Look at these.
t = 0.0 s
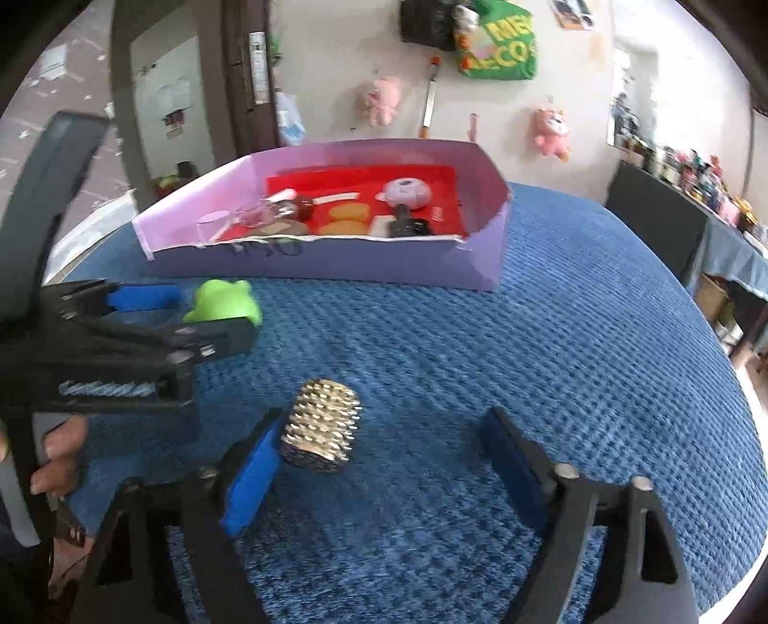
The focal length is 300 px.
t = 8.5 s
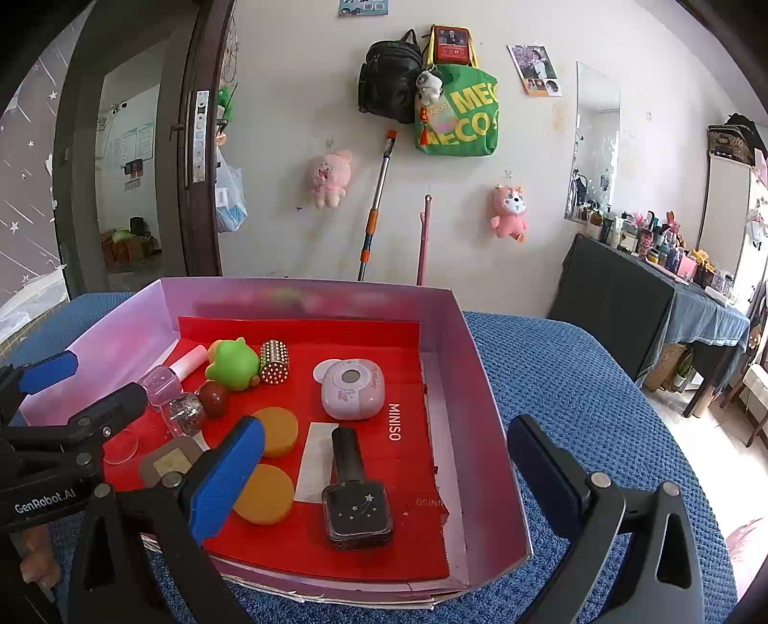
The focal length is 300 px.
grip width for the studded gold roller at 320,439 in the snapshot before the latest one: 3 centimeters.
